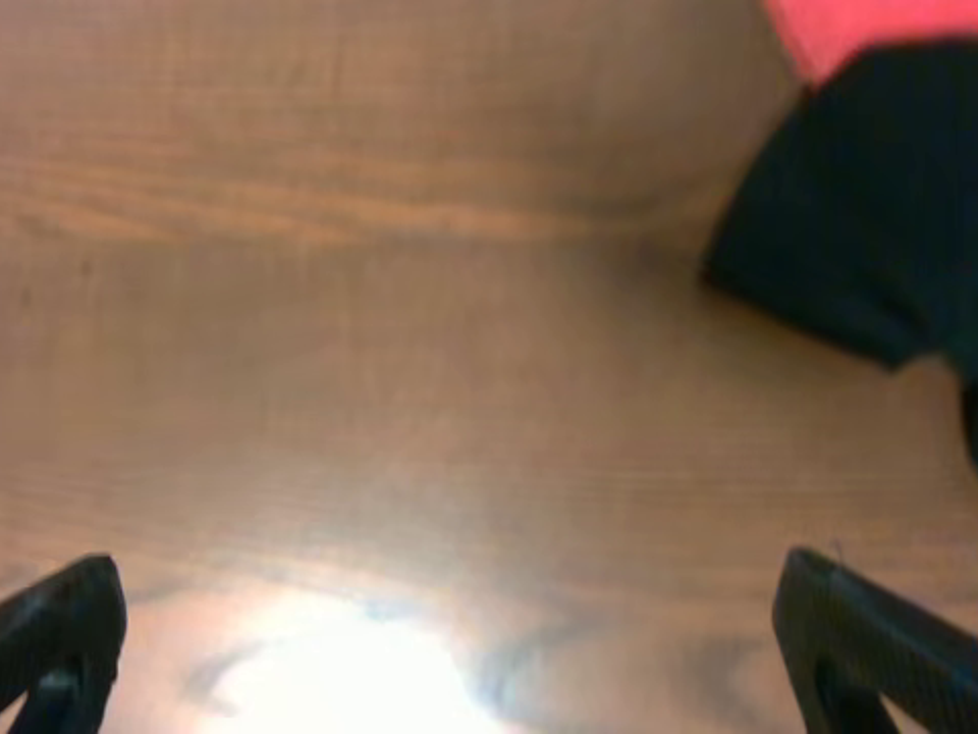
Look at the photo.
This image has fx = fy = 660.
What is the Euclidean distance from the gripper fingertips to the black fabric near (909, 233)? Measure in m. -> Estimated at 0.302 m.
